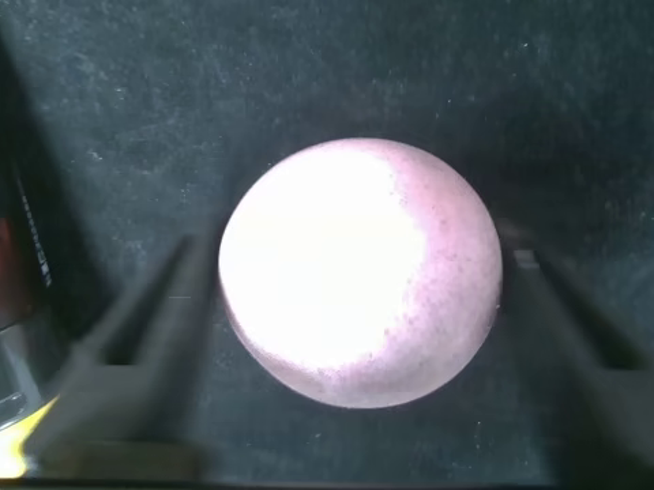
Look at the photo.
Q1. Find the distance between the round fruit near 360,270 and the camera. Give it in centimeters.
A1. 8.2 cm

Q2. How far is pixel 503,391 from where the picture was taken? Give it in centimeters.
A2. 15.4 cm

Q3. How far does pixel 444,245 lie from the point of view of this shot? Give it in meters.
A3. 0.084 m

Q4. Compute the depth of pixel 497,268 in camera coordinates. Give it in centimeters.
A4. 9.6 cm

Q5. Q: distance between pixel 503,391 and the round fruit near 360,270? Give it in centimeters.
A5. 10.2 cm

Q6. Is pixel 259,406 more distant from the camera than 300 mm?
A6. no

